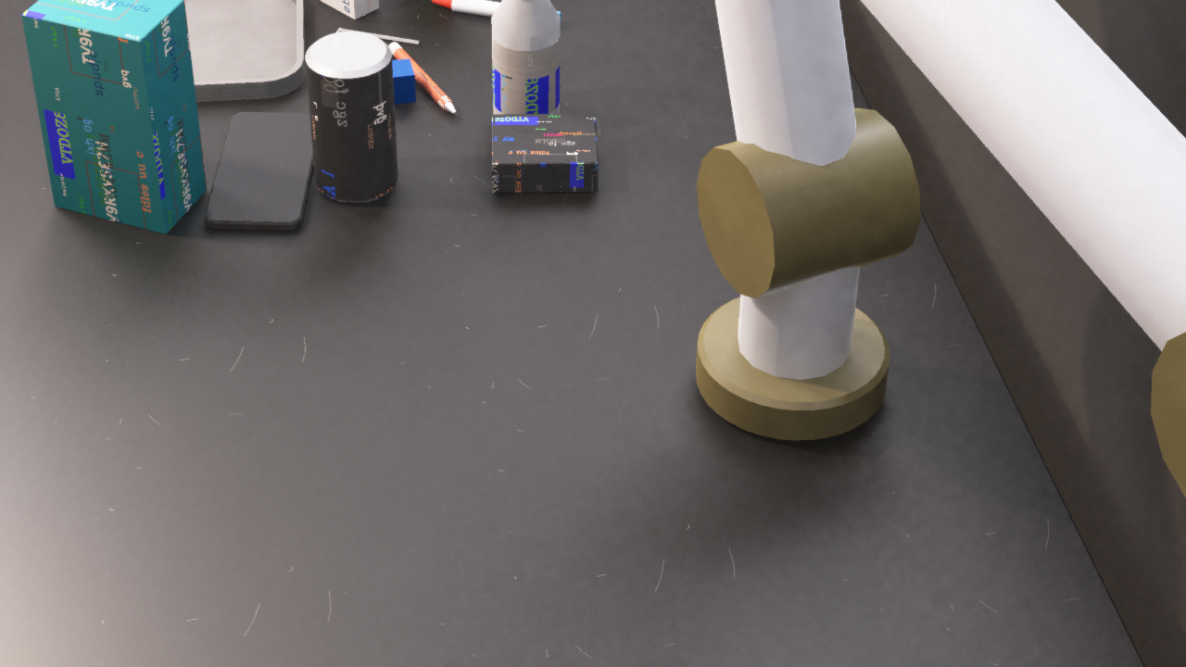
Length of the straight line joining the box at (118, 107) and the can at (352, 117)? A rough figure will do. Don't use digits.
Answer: Seventeen centimetres.
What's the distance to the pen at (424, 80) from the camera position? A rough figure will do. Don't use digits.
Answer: One hundred eighty-two centimetres.
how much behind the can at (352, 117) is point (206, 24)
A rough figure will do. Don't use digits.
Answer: Twenty-six centimetres.
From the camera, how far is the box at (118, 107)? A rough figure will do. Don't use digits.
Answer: One hundred sixty centimetres.
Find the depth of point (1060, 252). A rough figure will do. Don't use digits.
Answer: One hundred fifty-eight centimetres.
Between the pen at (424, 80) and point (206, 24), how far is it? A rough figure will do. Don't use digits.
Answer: Twenty-two centimetres.
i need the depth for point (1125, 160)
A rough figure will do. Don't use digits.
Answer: One hundred seven centimetres.
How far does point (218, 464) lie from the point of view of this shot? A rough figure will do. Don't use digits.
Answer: One hundred forty-five centimetres.
